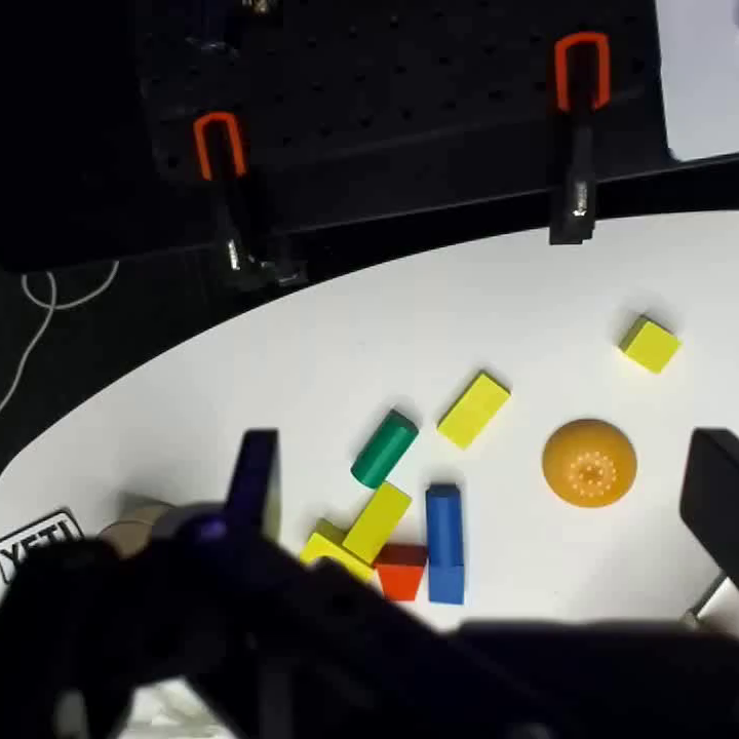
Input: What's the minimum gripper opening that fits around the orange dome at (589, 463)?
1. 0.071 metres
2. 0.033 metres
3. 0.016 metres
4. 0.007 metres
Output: 1.
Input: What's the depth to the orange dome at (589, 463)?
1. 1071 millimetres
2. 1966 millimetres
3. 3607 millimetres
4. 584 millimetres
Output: 4.
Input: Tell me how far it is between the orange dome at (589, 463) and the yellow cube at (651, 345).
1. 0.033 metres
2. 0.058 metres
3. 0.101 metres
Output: 3.
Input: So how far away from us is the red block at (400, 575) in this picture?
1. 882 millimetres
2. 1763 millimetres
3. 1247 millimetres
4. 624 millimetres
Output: 4.
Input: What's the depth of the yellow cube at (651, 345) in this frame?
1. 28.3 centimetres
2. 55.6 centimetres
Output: 2.
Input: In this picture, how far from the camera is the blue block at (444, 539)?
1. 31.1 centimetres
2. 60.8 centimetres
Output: 2.
